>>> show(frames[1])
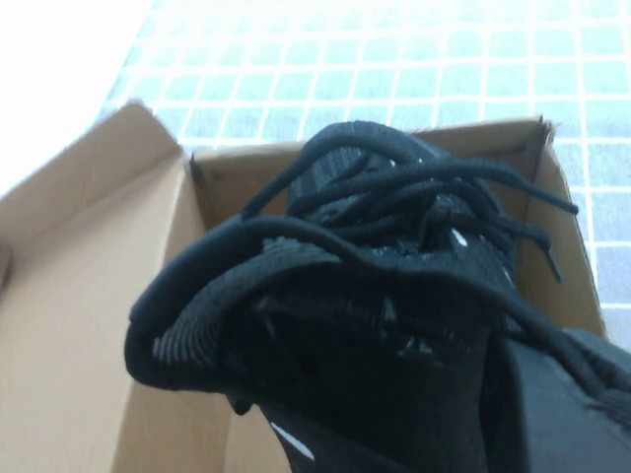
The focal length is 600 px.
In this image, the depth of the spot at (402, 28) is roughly 585 millimetres.
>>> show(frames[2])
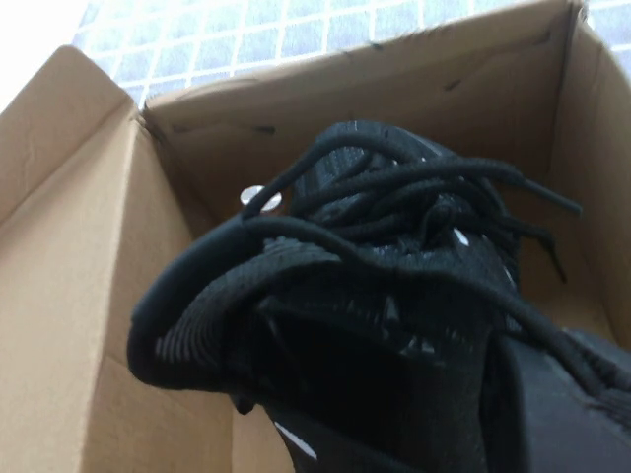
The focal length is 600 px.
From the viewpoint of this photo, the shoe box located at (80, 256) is 269 millimetres away.
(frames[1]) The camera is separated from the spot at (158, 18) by 676 millimetres.
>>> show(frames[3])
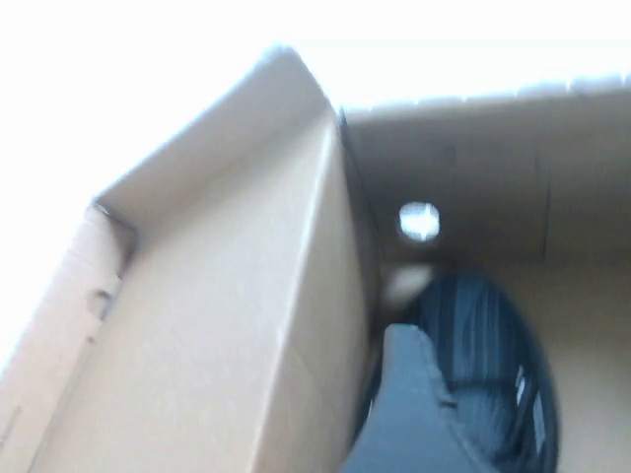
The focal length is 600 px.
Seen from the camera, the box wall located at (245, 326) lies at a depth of 274 millimetres.
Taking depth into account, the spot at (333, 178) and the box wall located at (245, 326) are 92 millimetres apart.
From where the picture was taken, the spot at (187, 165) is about 381 millimetres away.
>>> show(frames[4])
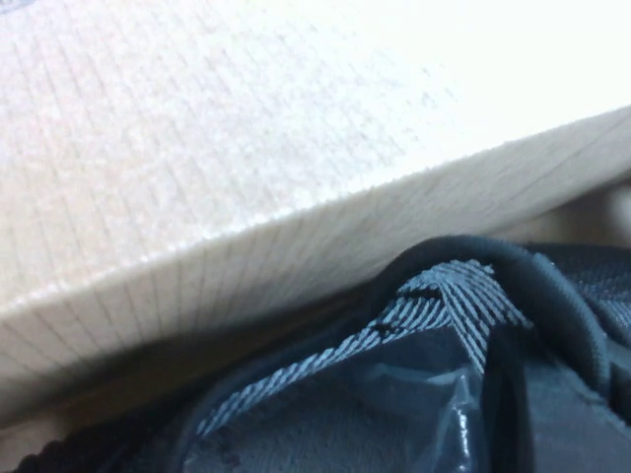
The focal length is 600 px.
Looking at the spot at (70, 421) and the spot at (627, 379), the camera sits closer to the spot at (627, 379).
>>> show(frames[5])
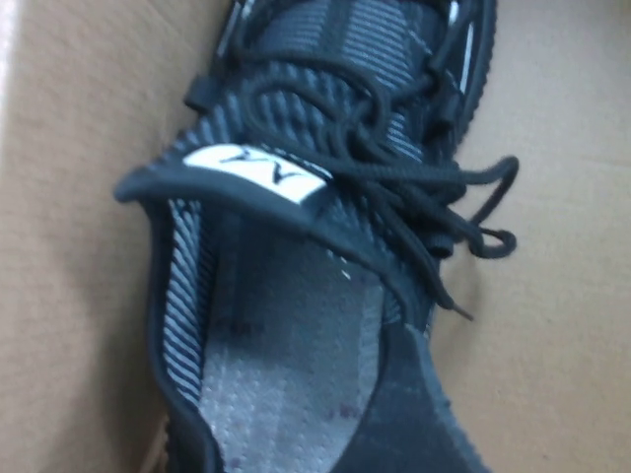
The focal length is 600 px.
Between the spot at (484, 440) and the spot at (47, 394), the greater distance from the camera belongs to the spot at (484, 440).
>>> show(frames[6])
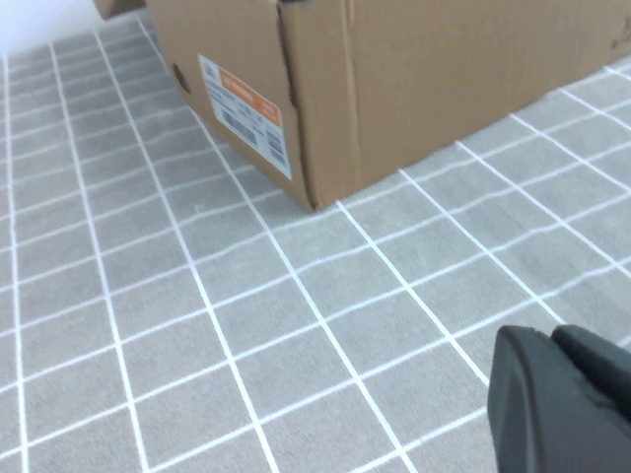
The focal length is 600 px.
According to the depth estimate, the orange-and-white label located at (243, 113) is 377 millimetres from the camera.
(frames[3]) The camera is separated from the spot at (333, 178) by 312 millimetres.
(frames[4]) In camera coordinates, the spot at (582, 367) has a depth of 97 millimetres.
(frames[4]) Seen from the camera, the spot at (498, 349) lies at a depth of 106 millimetres.
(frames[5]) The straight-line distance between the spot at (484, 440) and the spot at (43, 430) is 162 millimetres.
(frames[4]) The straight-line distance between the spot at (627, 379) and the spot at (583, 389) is 9 millimetres.
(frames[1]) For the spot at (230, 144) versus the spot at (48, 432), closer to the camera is the spot at (48, 432).
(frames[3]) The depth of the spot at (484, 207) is 349 millimetres.
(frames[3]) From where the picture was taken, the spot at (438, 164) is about 325 millimetres away.
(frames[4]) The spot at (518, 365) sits 93 millimetres from the camera.
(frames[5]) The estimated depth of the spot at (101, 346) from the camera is 190 millimetres.
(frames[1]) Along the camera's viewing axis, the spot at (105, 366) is 308 millimetres out.
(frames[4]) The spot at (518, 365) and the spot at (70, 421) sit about 146 millimetres from each other.
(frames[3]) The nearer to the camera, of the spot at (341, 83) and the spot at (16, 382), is the spot at (16, 382).
